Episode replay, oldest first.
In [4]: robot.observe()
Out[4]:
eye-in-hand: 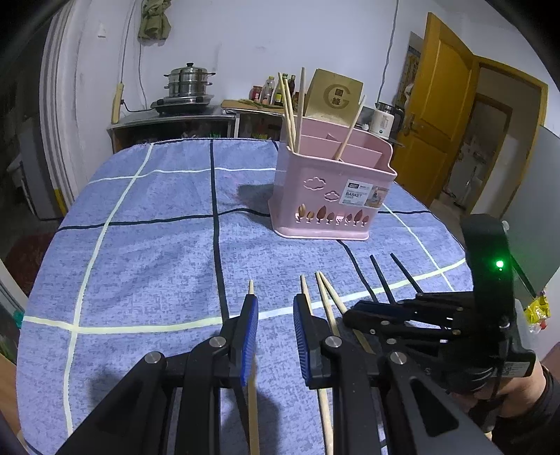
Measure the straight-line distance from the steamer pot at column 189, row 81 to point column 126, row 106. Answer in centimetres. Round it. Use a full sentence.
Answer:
The segment joining the steamer pot at column 189, row 81 and point column 126, row 106 has a length of 44 cm.
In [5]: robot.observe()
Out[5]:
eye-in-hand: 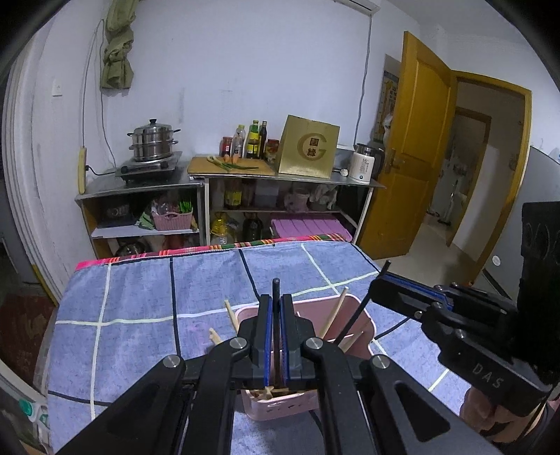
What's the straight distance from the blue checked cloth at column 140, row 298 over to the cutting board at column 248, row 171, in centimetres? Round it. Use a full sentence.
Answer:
As the crow flies, the blue checked cloth at column 140, row 298 to the cutting board at column 248, row 171 is 82 cm.
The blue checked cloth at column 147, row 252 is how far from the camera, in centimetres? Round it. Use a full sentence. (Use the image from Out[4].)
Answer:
The blue checked cloth at column 147, row 252 lies at roughly 21 cm from the camera.
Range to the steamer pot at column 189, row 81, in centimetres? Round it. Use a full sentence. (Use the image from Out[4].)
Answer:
The steamer pot at column 189, row 81 sits 86 cm from the camera.
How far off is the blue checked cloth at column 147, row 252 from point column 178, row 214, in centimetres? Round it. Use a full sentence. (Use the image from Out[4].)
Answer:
distance from point column 178, row 214 to the blue checked cloth at column 147, row 252 is roughly 8 cm
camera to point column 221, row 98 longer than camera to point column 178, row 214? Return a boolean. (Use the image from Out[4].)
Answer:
True
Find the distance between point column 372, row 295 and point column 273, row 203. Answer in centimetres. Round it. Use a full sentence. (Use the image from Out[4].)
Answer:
The real-world distance between point column 372, row 295 and point column 273, row 203 is approximately 18 cm.
